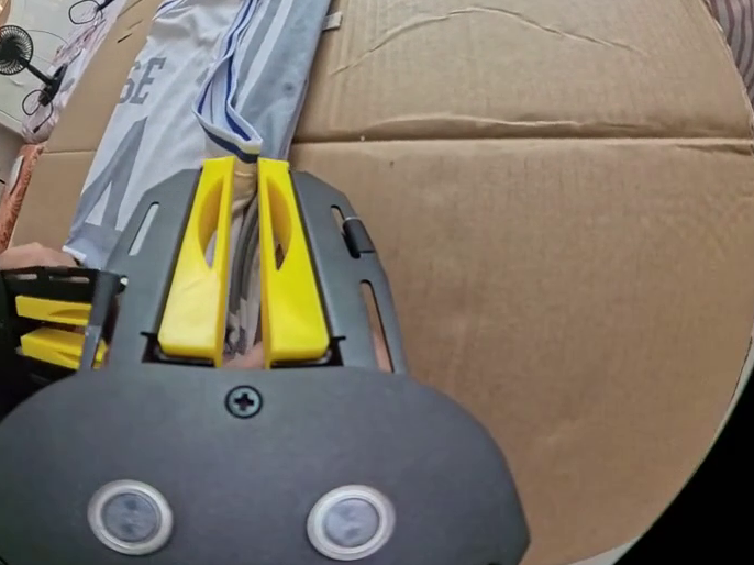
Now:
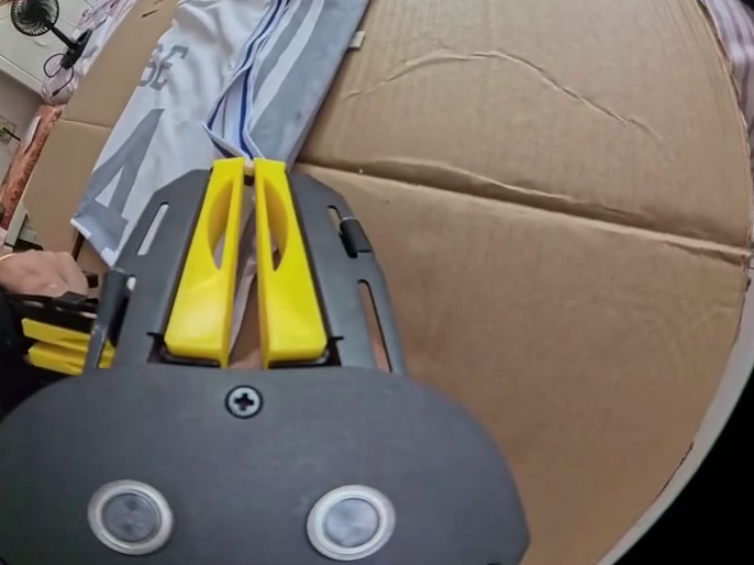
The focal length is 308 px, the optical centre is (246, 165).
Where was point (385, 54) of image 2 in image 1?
[364, 28]
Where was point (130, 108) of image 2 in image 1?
[112, 126]
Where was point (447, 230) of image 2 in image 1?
[462, 176]
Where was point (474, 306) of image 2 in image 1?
[508, 246]
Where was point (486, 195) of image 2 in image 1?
[493, 135]
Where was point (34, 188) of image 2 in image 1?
[23, 226]
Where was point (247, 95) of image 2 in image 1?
[232, 79]
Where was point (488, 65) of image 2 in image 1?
[467, 19]
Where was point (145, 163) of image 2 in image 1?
[133, 174]
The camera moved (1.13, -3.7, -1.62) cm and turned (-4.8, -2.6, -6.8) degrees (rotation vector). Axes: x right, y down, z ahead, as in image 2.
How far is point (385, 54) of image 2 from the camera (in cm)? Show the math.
Match in image 1: (364, 28)
Lens distortion: too large to triangulate
Estimated depth ≈ 29.8 cm
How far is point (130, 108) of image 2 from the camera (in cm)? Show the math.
Match in image 1: (112, 126)
Lens distortion: too large to triangulate
Estimated depth ≈ 58.4 cm
